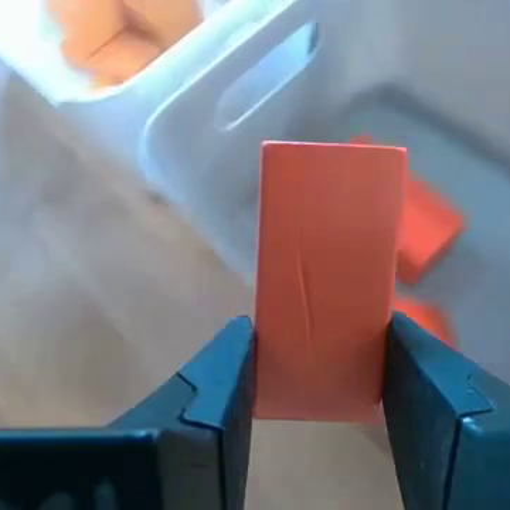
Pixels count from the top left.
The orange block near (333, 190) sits 9.2 cm from the camera.
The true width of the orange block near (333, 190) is 2.8 cm.
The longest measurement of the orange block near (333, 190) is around 5.7 cm.
